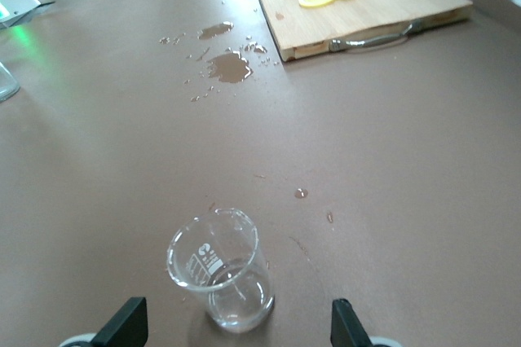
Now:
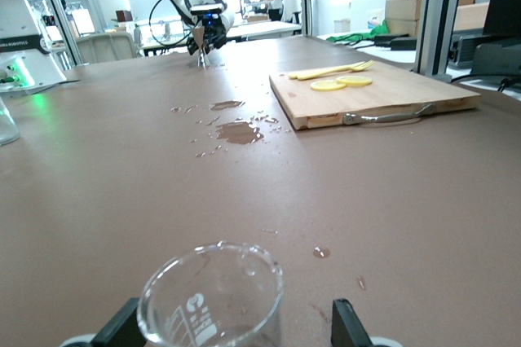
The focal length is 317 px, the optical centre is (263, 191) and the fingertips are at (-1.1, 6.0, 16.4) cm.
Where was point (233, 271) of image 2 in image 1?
[227, 227]
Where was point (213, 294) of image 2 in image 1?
[216, 242]
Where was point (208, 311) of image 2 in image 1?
[214, 252]
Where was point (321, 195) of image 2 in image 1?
[304, 136]
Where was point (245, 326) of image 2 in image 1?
[241, 258]
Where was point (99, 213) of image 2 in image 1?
[116, 168]
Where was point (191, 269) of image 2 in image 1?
[197, 230]
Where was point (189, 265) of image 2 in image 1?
[195, 229]
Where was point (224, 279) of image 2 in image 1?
[222, 232]
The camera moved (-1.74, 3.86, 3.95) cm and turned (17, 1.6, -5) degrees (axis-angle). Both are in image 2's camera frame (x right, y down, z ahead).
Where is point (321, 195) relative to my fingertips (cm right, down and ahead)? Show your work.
Same point in image 1: (304, 136)
Lens distortion: small
With the camera's turn undone = (304, 136) rotated by (-17, -1.6, 5) degrees = (295, 234)
Shift in y = 234 - 195 = 39 px
Pixels from centre = 234 - 191 = 43 px
Depth = (focal length × move down - pixels from centre × move ahead) / shift = (317 × 3.86 - 43 × 3.95) / 39 = (1223.62 - 169.85) / 39 = 1053.77 / 39 = 27.0 cm
Right of the camera = (x - centre x) × depth / focal length = (321 - 263) × 27.0 / 317 = 4.9 cm
Down from the camera = (y - centre y) × depth / focal length = (195 - 191) × 27.0 / 317 = 0.3 cm
From the fingertips = (right, down, depth) - fingertips = (4.9, 0.3, 27.0) - (-1.1, 6.0, 16.4) = (6.0, -5.7, 10.6) cm
Between the fingers? no
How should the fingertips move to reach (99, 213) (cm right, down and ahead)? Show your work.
Same point in image 1: (116, 168)
Lens distortion: small
With the camera's turn undone = (116, 168) rotated by (-17, -1.6, 5) degrees = (101, 250)
Shift in y = 250 - 213 = 37 px
Pixels from centre = 250 - 191 = 59 px
Depth = (focal length × move down - pixels from centre × move ahead) / shift = (317 × 3.86 - 59 × 3.95) / 37 = (1223.62 - 233.05) / 37 = 990.57 / 37 = 26.8 cm
Right of the camera ≈ -14.1 cm
Down from the camera ≈ 1.8 cm
From the fingertips = (right, down, depth) - fingertips = (-14.1, 1.8, 26.8) - (-1.1, 6.0, 16.4) = (-13.0, -4.2, 10.4) cm
Between the fingers? no
